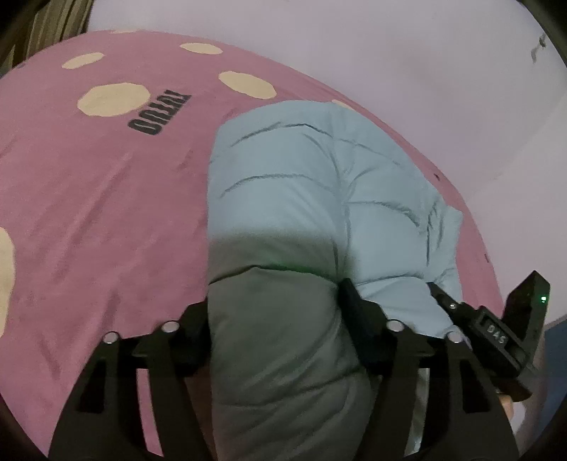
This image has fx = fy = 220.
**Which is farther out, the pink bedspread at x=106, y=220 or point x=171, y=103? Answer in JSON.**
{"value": "point x=171, y=103"}

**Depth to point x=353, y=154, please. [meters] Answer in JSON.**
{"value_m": 0.153}

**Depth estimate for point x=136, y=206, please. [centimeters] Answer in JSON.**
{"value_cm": 12.3}

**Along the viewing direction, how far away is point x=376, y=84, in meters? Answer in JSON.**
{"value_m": 0.491}

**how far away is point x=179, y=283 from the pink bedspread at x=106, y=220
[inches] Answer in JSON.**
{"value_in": 2.6}

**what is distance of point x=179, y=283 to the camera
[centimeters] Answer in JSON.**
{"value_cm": 11.4}

